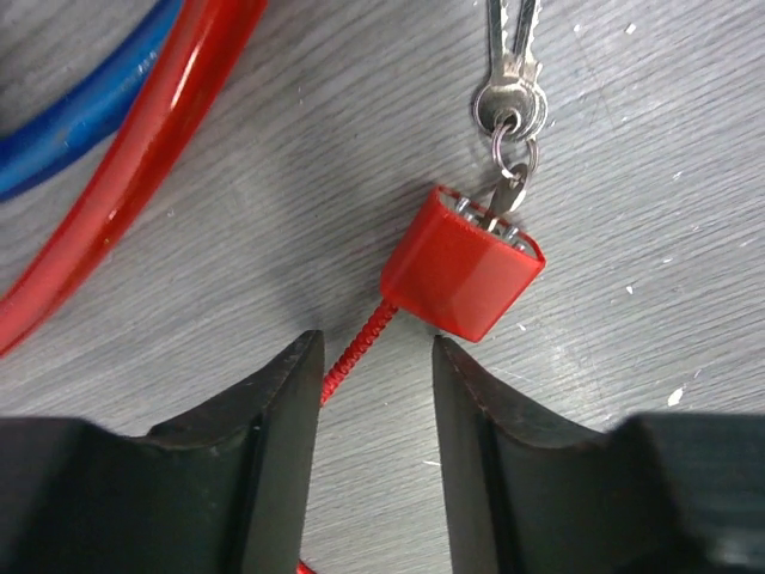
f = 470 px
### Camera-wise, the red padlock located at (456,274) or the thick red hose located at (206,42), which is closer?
The thick red hose

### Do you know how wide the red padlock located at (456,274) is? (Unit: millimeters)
Roughly 33 millimeters

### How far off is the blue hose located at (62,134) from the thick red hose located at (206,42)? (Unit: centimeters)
Roughly 4.6 centimeters

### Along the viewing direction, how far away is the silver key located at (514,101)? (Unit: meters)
Roughly 0.114 meters

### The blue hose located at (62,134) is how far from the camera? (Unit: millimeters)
Roughly 107 millimeters

